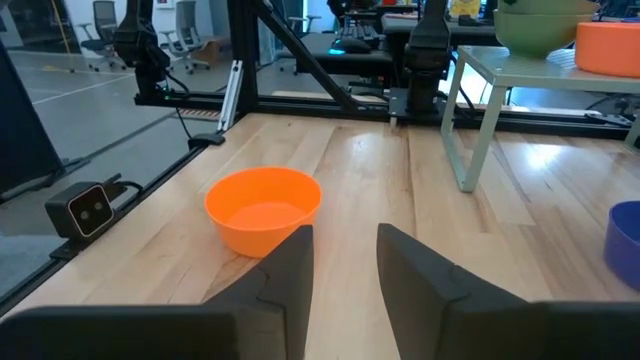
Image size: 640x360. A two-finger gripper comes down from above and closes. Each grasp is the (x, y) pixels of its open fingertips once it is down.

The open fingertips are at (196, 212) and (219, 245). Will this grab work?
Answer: No

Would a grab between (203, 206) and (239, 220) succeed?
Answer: Yes

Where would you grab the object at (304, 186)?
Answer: [[184, 226], [246, 213]]

